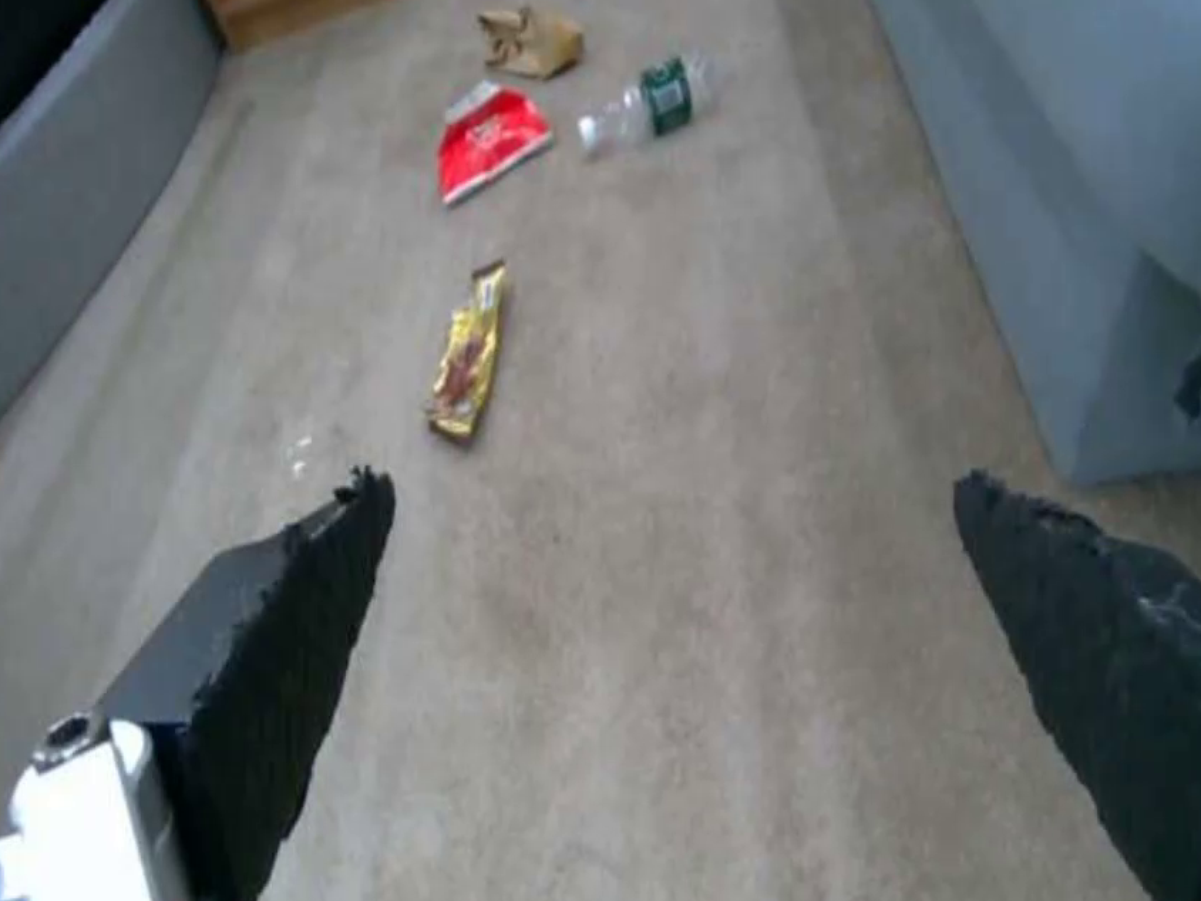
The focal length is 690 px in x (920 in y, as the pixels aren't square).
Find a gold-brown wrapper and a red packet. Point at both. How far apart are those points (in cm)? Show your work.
Gold-brown wrapper: at (467, 353), depth ≈ 77.2 cm
Red packet: at (493, 137), depth ≈ 95.4 cm
Difference across the image ≈ 25.4 cm
Depth difference = 95.4 - 77.2 = 18.2 cm
Straight-line distance = √(difference across the image² + depth difference²) = √(25.4² + 18.2²) = 31.2 cm
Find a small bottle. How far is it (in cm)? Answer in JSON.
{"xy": [646, 104], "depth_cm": 89.3}
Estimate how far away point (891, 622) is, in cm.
51.7
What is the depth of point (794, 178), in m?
0.802
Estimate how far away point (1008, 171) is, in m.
0.558
